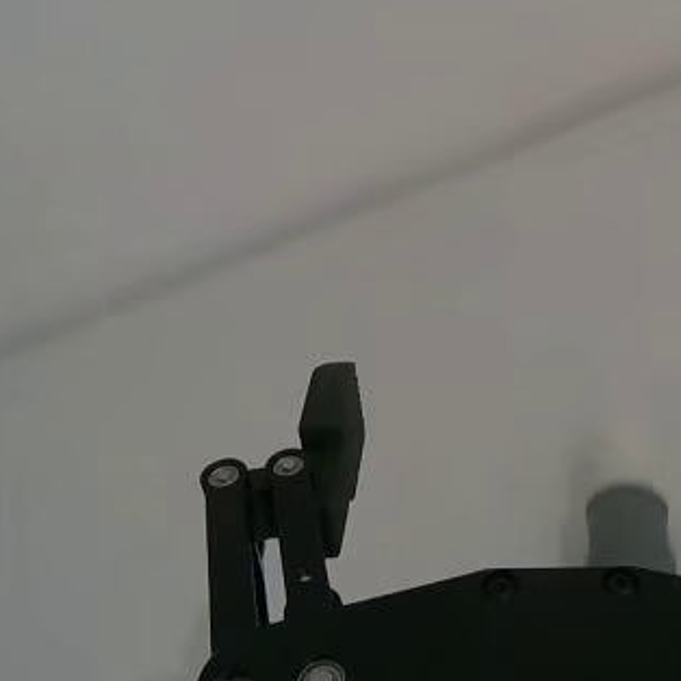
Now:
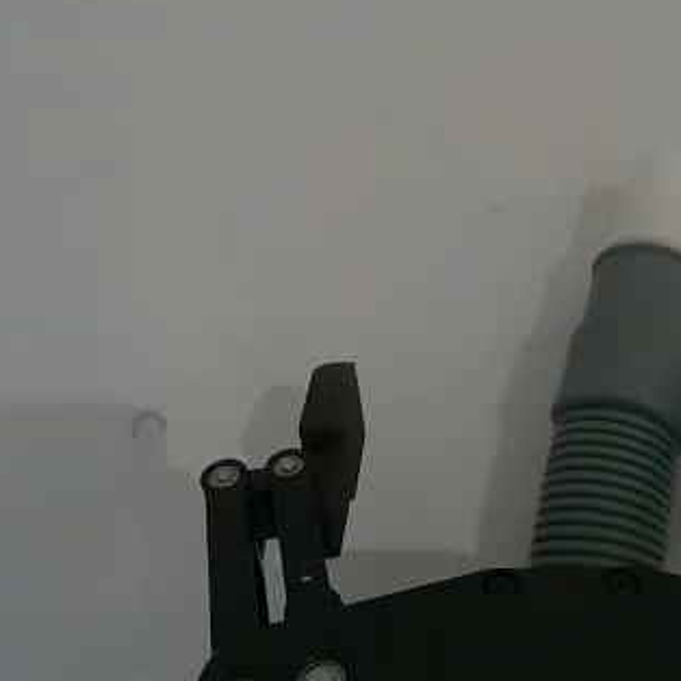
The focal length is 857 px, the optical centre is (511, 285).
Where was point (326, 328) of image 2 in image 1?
hidden
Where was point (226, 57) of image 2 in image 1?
hidden
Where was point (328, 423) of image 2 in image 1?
on the gripper
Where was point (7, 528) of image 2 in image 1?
out of view
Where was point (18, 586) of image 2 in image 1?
out of view
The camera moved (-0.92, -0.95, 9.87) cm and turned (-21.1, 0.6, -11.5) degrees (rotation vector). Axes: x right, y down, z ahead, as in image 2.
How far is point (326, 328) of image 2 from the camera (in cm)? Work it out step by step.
In image 1: hidden, so can't triangulate
Depth: about 19.9 cm
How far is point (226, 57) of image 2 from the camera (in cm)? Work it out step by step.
In image 1: hidden, so can't triangulate
Depth: about 24.5 cm
